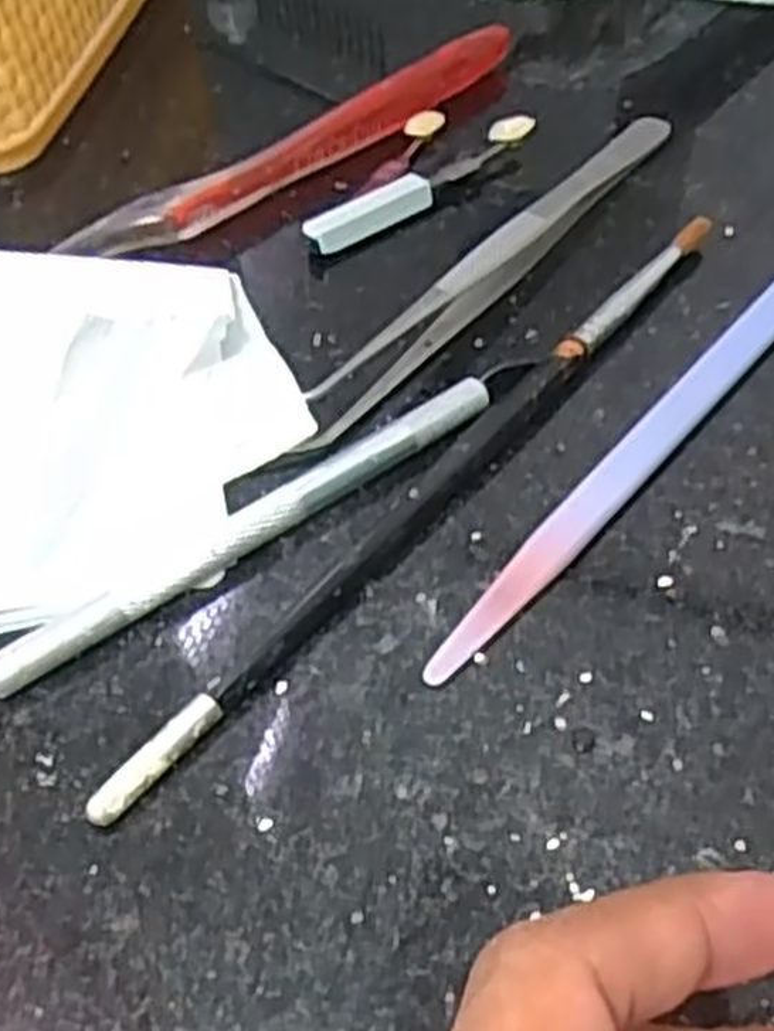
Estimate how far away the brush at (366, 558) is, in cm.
22.3
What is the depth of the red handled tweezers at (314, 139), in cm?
27.9
